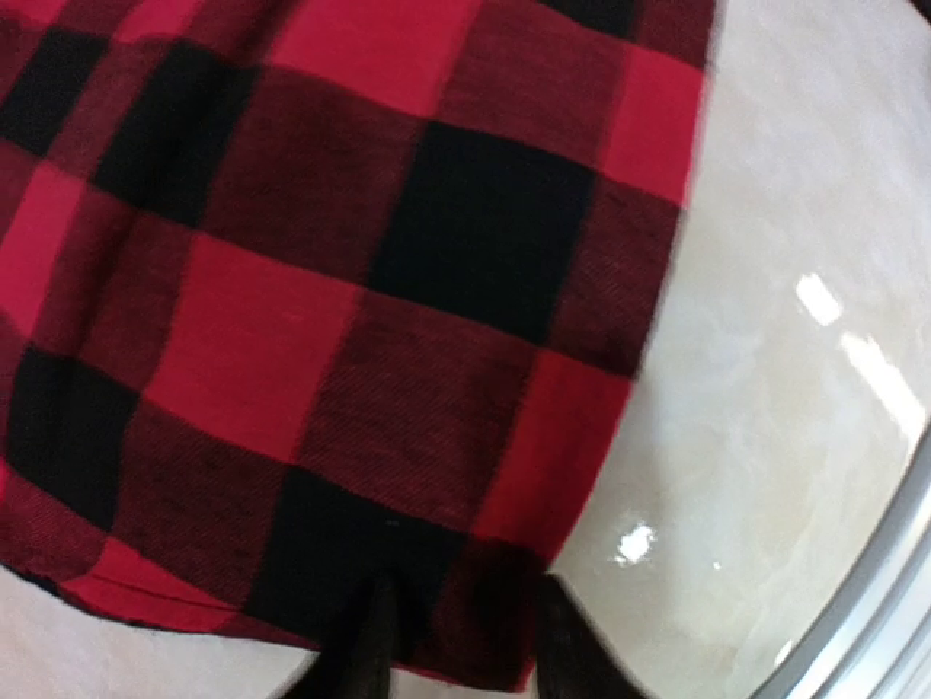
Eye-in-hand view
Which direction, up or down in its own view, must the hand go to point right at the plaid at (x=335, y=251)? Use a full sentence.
Pointing the TCP at the plaid at (x=335, y=251) means moving it in the image up.

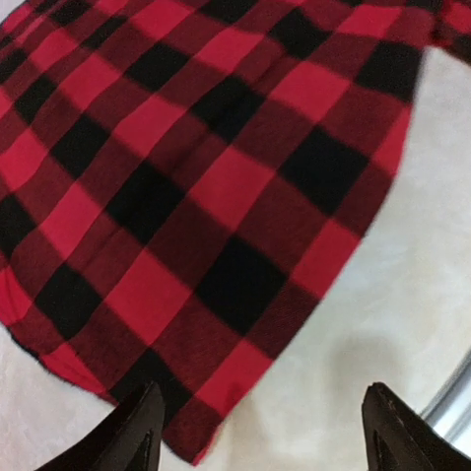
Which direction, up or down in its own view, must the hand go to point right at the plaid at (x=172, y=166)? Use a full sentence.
Pointing the TCP at the plaid at (x=172, y=166) means moving it in the image up.

